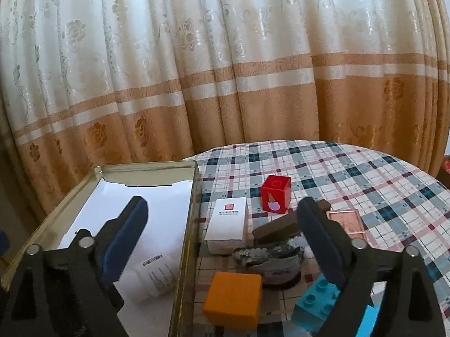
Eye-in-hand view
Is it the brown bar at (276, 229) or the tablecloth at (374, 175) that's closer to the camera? The brown bar, by the look of it.
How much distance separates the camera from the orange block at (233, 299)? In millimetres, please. The camera is 123 mm from the orange block at (233, 299).
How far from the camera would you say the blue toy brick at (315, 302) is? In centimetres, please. I'd say 10.3 cm.
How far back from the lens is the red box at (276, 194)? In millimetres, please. Depth: 246 mm.
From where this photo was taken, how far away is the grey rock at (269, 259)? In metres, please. 0.153 m or so.
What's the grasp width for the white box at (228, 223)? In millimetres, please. 45 mm wide.
